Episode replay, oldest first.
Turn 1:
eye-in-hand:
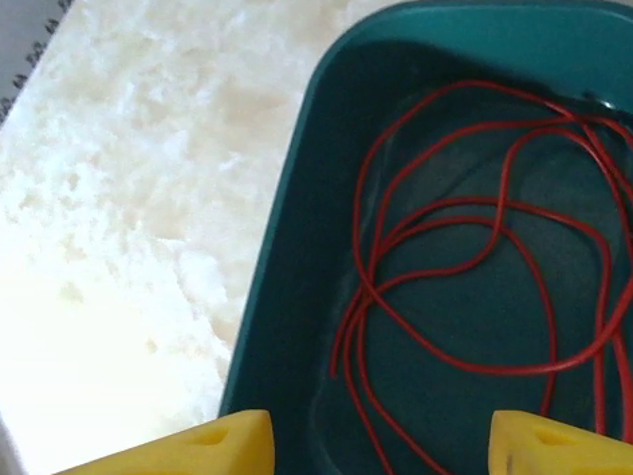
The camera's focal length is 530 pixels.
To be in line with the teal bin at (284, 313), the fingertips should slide 4 centimeters to the left.
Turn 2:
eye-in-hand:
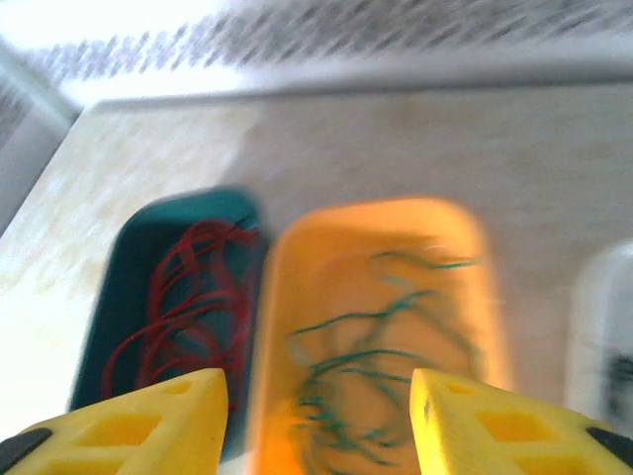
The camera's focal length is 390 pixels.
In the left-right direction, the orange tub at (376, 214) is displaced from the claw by 5 centimeters to the right.
